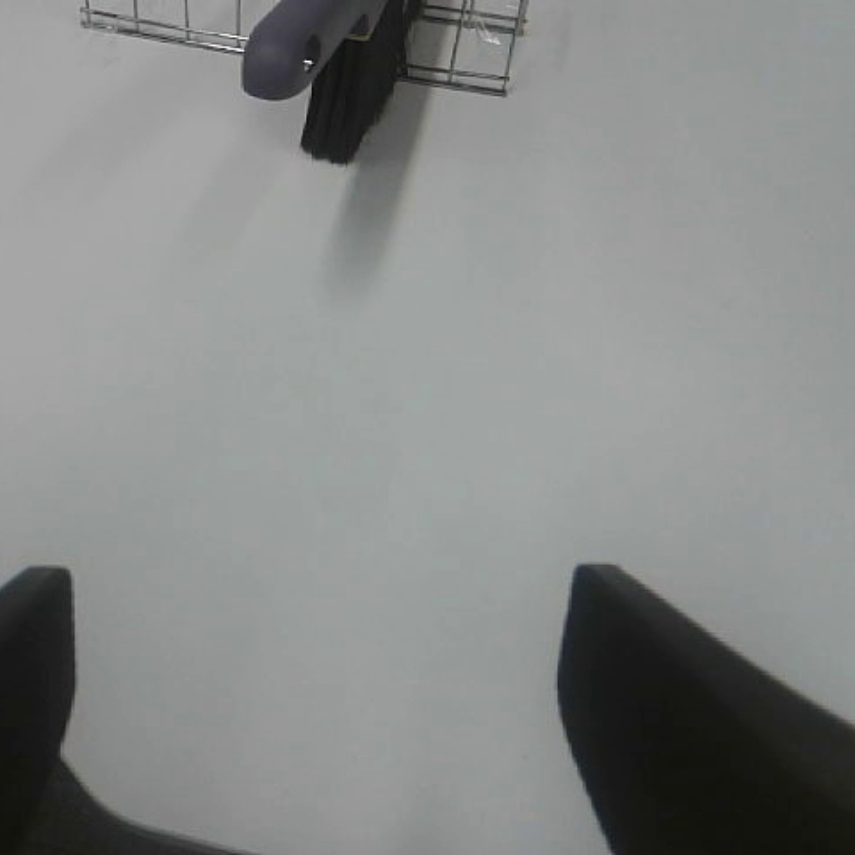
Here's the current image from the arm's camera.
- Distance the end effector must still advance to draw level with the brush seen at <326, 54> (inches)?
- around 12.7 inches
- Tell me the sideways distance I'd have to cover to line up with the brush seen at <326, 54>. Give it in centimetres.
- 1.1 centimetres right
